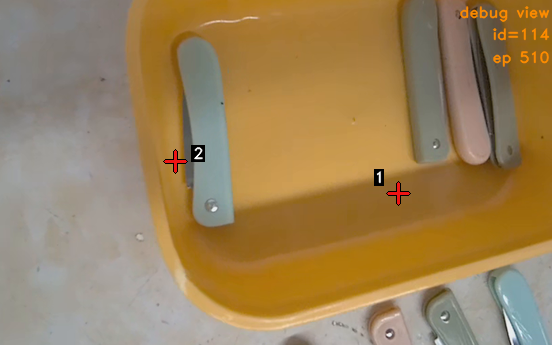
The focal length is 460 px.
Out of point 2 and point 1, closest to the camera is point 2.
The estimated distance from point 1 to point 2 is 13 cm.
